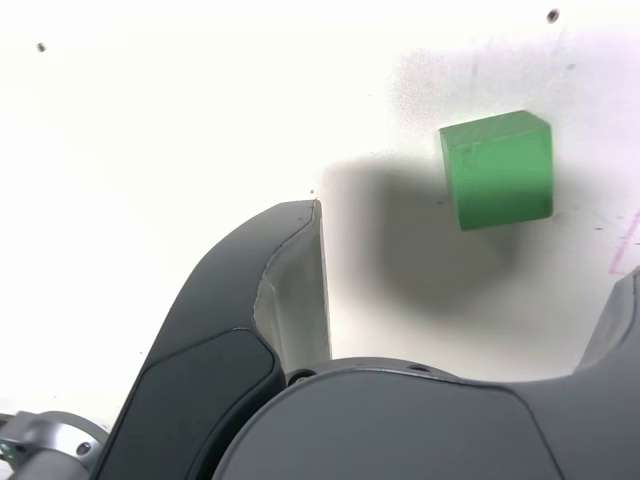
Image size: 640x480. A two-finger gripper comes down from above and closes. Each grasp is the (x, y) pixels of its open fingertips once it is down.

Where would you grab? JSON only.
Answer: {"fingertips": [[424, 176], [559, 148]]}

